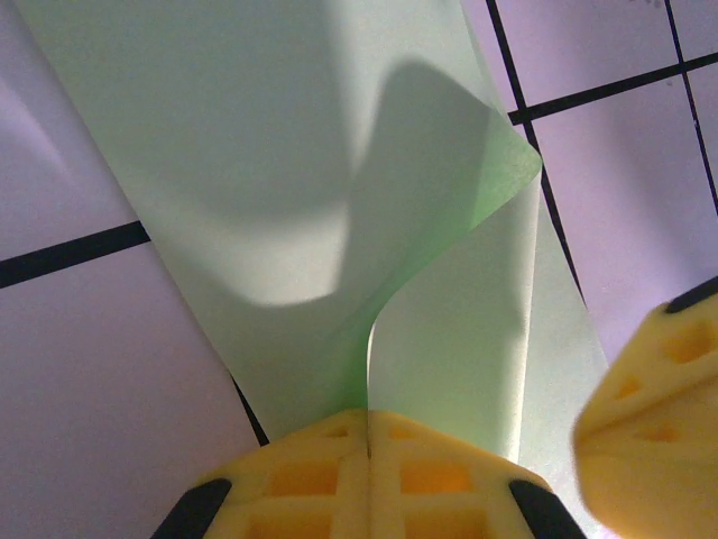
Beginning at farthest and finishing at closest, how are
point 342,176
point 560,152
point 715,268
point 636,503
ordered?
point 715,268 > point 560,152 > point 342,176 > point 636,503

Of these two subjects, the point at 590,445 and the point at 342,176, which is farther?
the point at 342,176

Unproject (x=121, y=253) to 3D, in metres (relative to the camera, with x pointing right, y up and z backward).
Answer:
(-0.041, 0.003, -0.076)

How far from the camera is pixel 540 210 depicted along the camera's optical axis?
0.128m

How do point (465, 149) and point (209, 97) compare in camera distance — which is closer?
point (209, 97)

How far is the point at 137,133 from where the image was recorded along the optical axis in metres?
0.078

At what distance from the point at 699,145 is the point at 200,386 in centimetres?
20.6

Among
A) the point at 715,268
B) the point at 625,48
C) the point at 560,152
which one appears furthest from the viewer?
the point at 715,268

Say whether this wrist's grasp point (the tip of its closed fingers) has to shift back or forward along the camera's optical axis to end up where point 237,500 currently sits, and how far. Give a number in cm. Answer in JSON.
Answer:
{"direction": "back", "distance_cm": 3.4}

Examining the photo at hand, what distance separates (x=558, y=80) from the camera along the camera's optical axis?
5.35 inches

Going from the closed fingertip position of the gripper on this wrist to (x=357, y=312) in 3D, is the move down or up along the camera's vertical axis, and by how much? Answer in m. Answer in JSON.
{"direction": "up", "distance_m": 0.025}

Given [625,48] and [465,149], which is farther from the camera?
[625,48]

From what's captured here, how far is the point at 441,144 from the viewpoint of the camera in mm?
111

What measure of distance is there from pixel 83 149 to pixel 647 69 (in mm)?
185

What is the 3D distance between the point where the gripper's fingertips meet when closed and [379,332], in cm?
2.2

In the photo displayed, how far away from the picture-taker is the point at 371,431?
8.0cm

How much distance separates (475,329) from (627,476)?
0.047 meters

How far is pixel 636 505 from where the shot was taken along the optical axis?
7.0cm

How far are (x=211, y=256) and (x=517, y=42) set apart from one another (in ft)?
0.353

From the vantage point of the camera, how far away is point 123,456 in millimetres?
75

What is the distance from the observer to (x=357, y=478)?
65 mm

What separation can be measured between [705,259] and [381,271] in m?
0.152

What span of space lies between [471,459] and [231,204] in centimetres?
6.2

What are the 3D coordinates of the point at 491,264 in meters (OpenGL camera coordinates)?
(0.035, 0.002, -0.115)

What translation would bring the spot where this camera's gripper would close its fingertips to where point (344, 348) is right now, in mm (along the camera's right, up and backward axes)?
(-4, 18, -1)

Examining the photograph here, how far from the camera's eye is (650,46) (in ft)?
0.536

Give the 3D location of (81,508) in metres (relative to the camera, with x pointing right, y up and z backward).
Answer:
(-0.045, -0.038, -0.071)
